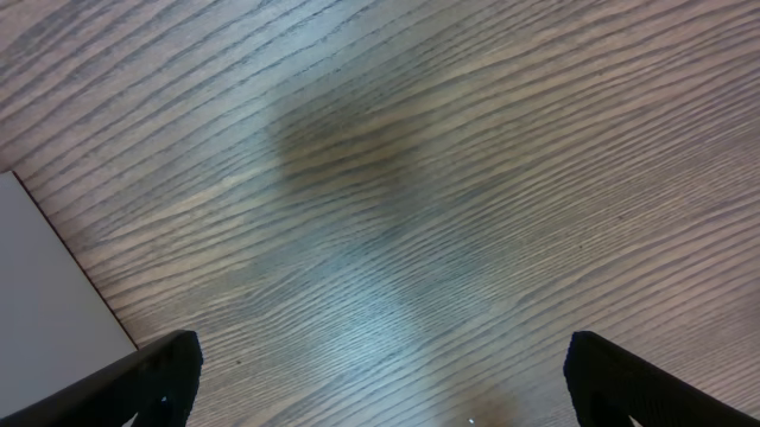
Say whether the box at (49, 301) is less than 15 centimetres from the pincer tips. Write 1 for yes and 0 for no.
0
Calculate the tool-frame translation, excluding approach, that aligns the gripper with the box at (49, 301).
left 17.7 centimetres and down 5.9 centimetres
